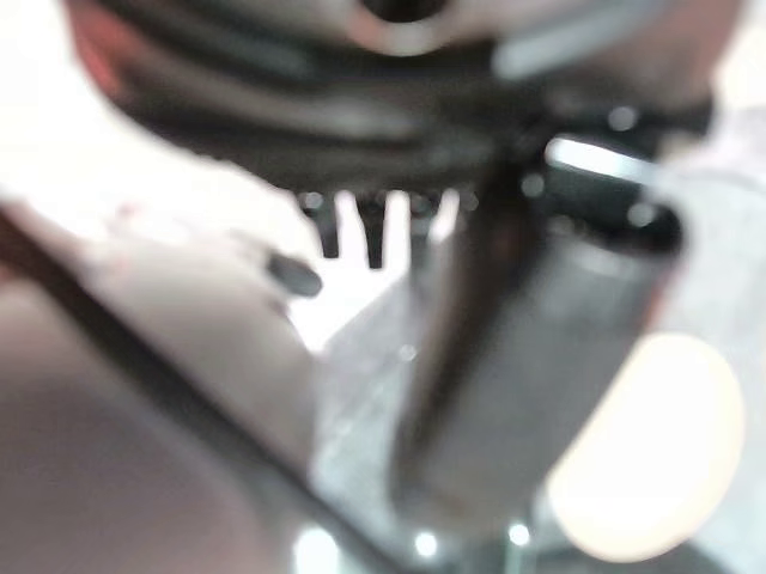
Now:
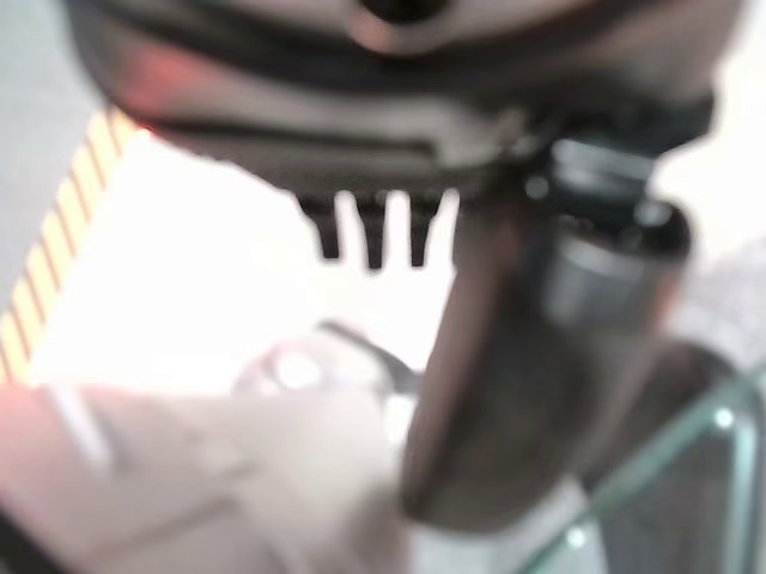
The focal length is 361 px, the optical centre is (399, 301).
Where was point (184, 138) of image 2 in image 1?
on the gripper
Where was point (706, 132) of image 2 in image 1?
on the gripper
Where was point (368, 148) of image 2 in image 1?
on the gripper
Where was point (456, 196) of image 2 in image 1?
on the gripper
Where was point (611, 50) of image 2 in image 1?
on the gripper
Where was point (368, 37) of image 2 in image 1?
on the gripper
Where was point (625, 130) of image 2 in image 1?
on the gripper
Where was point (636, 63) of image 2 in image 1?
on the gripper
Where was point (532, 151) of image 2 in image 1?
on the gripper
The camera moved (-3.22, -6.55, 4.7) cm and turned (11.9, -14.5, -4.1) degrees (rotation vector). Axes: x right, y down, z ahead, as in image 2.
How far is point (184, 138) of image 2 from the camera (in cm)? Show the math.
Match in image 1: it moves with the camera, so can't triangulate
Estimated depth ≈ 4.6 cm
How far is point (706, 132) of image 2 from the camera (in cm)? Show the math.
Match in image 1: it moves with the camera, so can't triangulate
Estimated depth ≈ 4.4 cm
